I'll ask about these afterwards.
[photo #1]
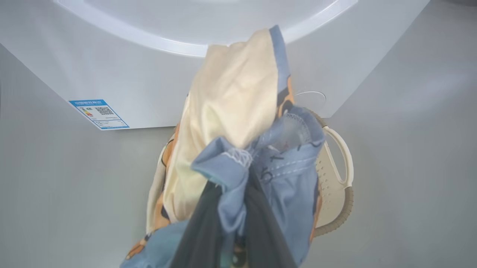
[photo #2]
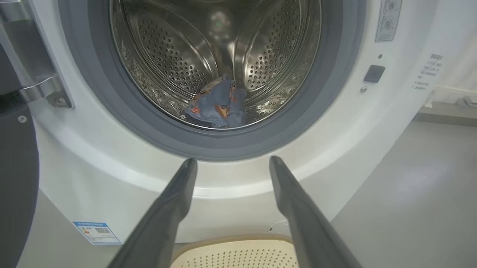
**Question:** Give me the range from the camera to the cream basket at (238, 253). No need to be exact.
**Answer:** Roughly 36 cm

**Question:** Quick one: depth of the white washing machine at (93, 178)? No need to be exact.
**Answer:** Roughly 26 cm

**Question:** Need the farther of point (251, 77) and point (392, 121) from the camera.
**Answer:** Point (251, 77)

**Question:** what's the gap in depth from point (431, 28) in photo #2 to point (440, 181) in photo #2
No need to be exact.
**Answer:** Roughly 54 cm

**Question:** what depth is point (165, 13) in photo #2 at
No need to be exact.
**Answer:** Roughly 42 cm

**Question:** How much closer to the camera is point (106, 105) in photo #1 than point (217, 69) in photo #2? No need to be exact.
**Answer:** 17 cm

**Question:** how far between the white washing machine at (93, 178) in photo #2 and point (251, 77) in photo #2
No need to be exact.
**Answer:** Roughly 43 cm

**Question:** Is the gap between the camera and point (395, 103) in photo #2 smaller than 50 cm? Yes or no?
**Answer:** Yes

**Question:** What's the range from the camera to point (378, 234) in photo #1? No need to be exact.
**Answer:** Roughly 36 cm

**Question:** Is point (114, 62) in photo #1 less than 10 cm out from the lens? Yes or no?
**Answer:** No

